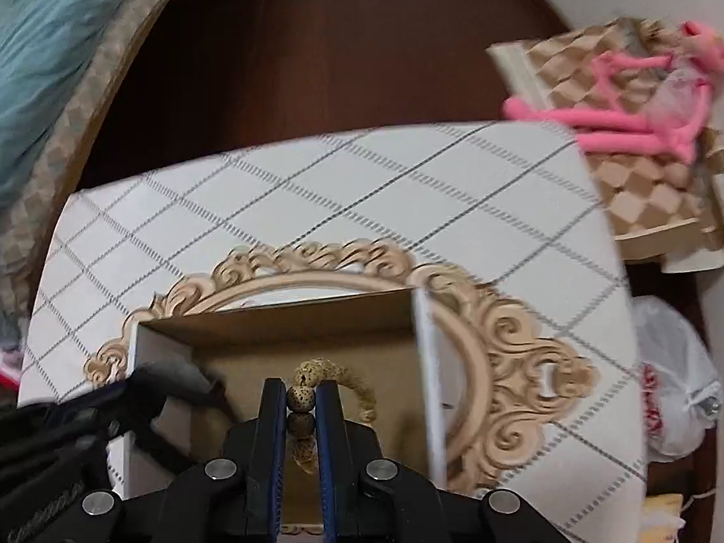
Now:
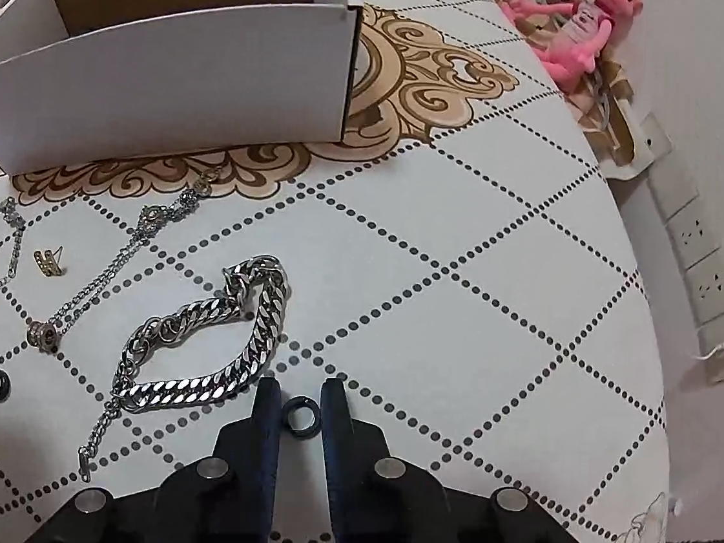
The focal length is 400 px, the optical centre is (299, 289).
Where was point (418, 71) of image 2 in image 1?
[505, 396]
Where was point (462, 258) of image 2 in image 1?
out of view
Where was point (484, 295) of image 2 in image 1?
out of view
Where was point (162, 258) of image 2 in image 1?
out of view
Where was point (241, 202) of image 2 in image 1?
out of view
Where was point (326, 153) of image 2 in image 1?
hidden
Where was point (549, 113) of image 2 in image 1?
[615, 411]
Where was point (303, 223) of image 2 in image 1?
out of view
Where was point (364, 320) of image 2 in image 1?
out of view
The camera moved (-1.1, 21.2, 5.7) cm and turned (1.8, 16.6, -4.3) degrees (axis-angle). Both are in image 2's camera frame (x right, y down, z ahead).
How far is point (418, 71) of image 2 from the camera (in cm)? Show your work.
Same point in image 1: (505, 396)
Lens distortion: too large to triangulate
Depth by eye: about 20.0 cm
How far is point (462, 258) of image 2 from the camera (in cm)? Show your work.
Same point in image 1: out of view, so can't triangulate
Depth by eye: about 15.2 cm
